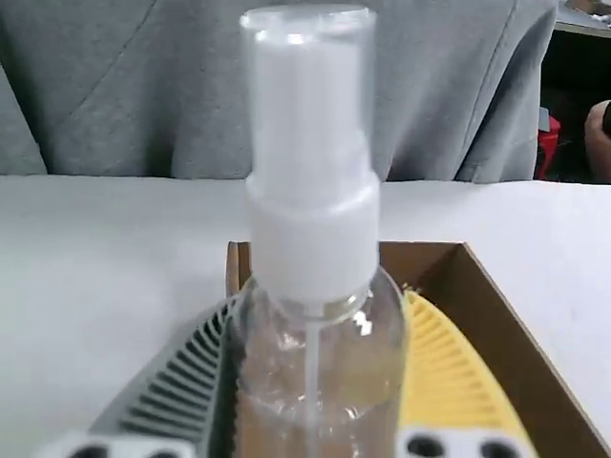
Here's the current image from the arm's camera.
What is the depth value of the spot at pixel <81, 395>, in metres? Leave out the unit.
0.257
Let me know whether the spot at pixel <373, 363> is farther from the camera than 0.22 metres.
no
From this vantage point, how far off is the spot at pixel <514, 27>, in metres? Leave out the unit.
0.430
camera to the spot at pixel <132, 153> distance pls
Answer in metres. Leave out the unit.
0.436
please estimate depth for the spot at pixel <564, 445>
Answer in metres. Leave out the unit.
0.215
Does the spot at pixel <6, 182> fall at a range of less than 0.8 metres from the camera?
yes
